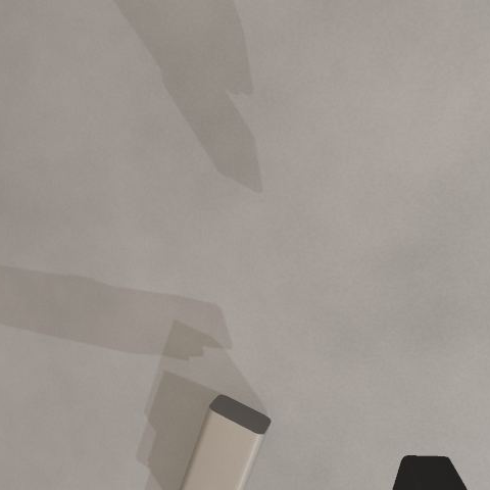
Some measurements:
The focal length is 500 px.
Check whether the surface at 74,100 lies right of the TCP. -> No.
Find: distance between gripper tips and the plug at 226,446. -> 49 mm.
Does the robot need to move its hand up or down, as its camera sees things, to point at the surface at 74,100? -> Up.
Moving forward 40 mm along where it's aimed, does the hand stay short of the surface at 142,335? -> Yes.
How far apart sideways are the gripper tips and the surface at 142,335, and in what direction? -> Left 12 mm.
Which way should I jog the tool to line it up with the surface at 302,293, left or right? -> Right.
